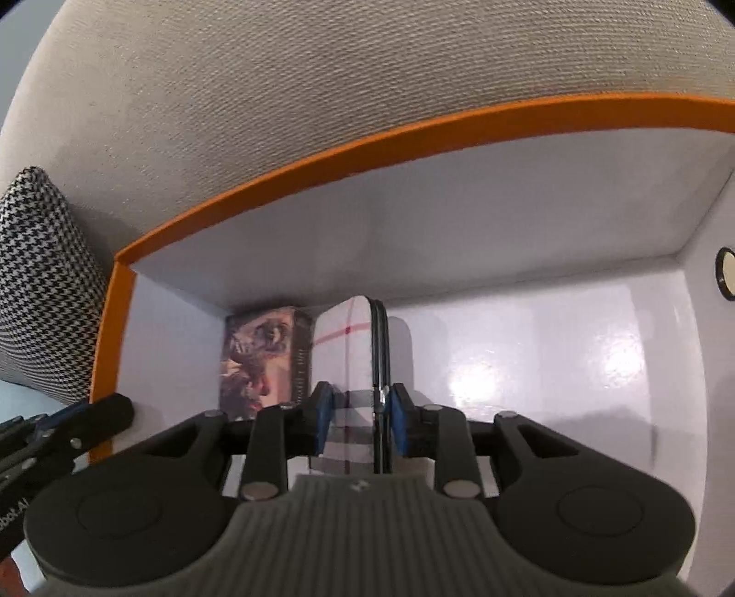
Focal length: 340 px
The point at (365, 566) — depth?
38 millimetres.
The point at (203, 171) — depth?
163 millimetres.
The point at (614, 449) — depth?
122 millimetres.
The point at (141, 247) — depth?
133 millimetres.
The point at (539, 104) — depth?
66 millimetres.
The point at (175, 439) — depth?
73 millimetres.
